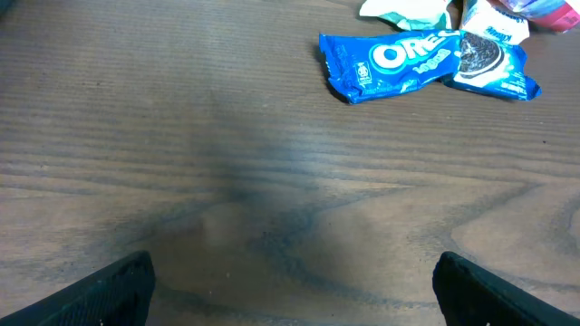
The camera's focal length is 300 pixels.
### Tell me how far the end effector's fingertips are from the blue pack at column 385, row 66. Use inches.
6.9

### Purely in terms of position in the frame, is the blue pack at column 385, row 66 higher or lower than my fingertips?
higher

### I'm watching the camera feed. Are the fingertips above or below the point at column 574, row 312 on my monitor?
above

